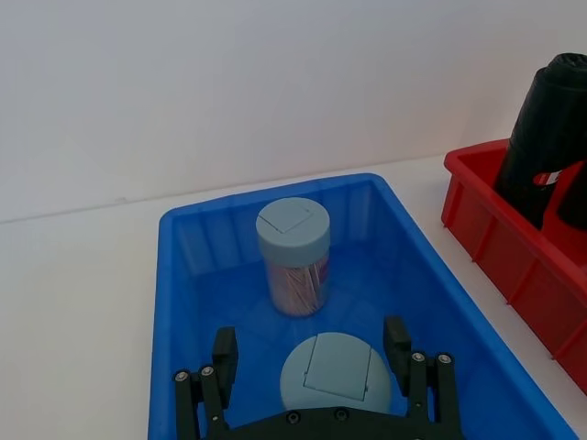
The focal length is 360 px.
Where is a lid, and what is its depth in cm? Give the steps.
Position in the image: (294, 224)
Endpoints: (257, 232), (328, 232)
Size in pixels = 328 - 257 = 71 px
Real size ≈ 4.4 cm
Distance = focal length × real size / size in pixels = 360 × 4.4 / 71 = 22.3 cm
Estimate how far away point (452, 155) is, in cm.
31.3
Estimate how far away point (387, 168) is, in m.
0.423
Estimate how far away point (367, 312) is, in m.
0.273
